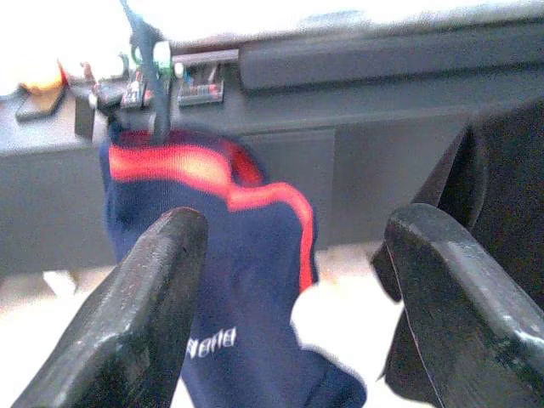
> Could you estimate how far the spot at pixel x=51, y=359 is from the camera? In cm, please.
roughly 5.4 cm
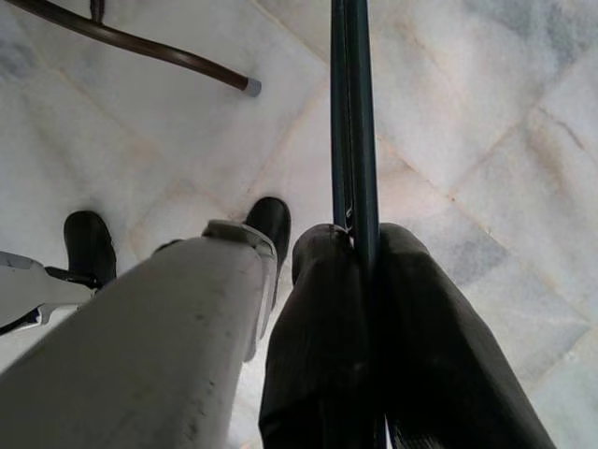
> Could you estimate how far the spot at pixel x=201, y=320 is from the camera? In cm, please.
roughly 14.9 cm
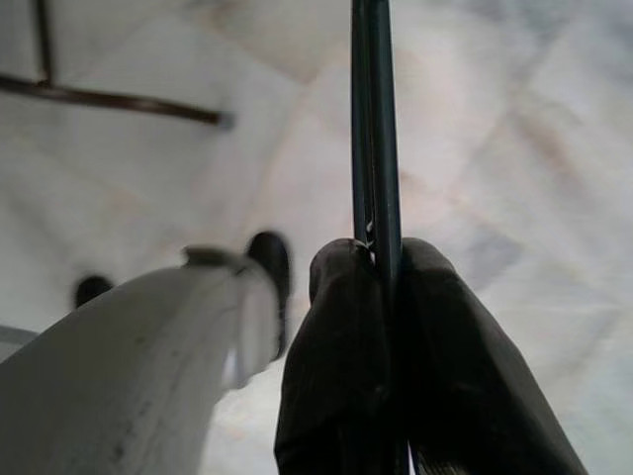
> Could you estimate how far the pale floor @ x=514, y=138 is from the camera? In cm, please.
roughly 61.4 cm
